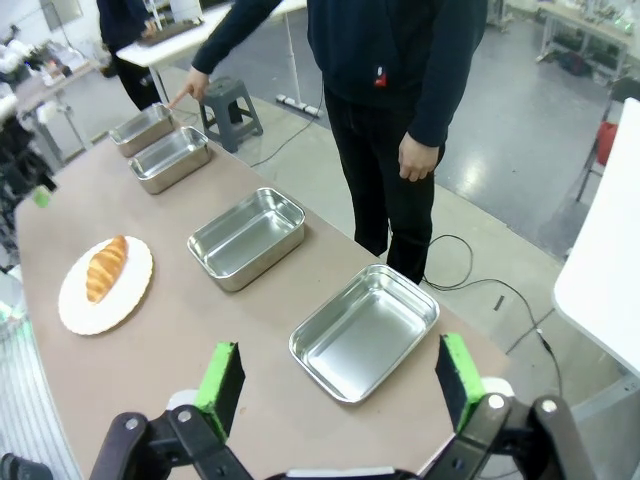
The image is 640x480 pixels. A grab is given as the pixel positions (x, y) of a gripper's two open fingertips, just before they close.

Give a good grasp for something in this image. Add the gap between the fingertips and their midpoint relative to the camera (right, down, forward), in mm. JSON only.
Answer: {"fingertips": [[388, 306], [413, 279]], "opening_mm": 60, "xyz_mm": [117, 67, 517]}

